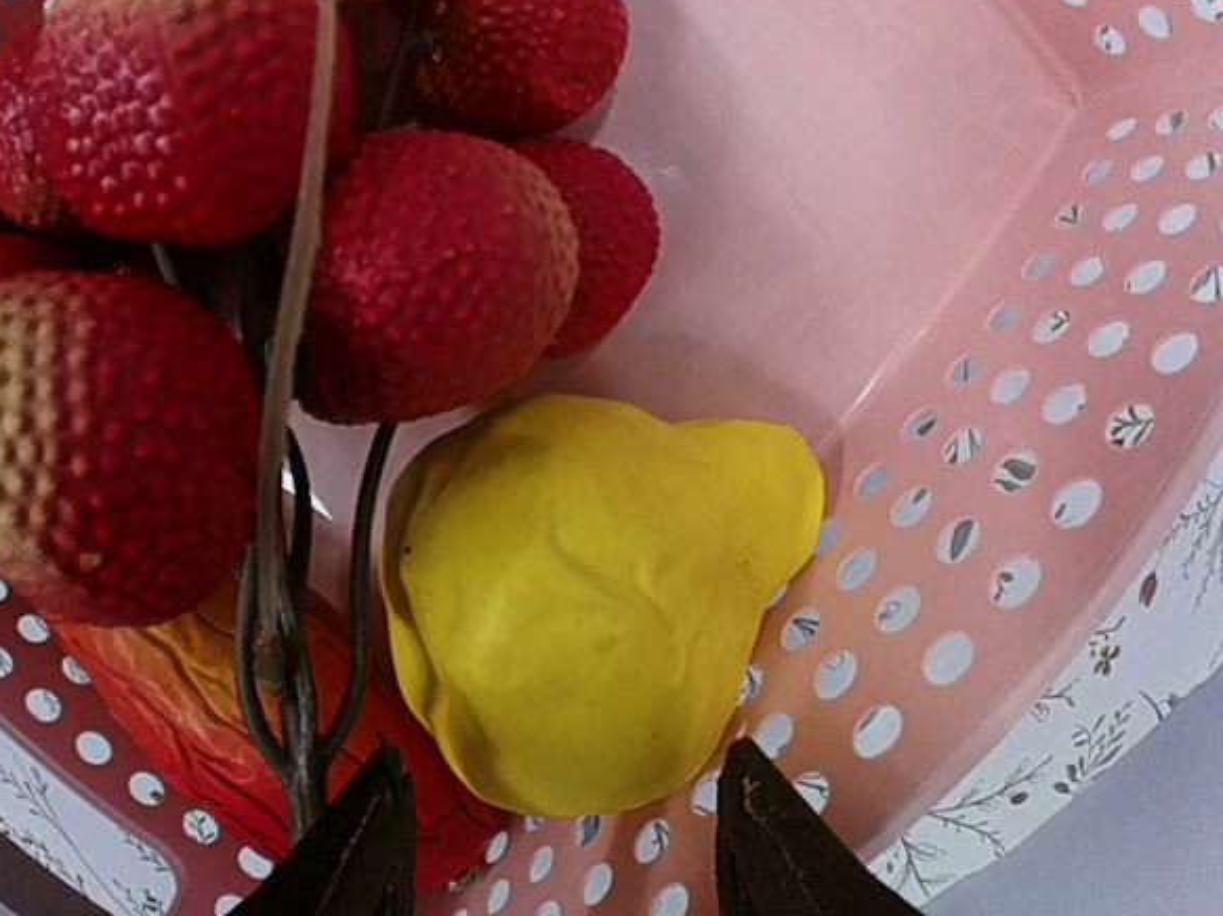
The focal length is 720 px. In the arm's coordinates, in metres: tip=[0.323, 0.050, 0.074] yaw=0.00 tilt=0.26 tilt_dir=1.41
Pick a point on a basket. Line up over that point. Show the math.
Basket: pixel (921, 133)
Where the gripper would land: (563, 769)
Offset right in the picture ≈ 0.087 m
Offset up in the picture ≈ 0.102 m
Picture right, in the arm's axes = (cos(yaw), sin(yaw)) = (cos(0.00), sin(0.00)) = (1.000, 0.000)
Picture up, in the arm's axes = (-sin(yaw), cos(yaw)) = (0.000, 1.000)
Move = offset right × picture right + offset up × picture up = 0.087 × (1.000, 0.000) + 0.102 × (0.000, 1.000) = (0.087, 0.102) m
Target = tip + move = (0.323, 0.050) + (0.087, 0.102) = (0.410, 0.152) m
Distance to move = √(0.087² + 0.102²) = 0.134 m
Lined up already (within 0.02 m)? 0.134 ≥ 0.02, so no
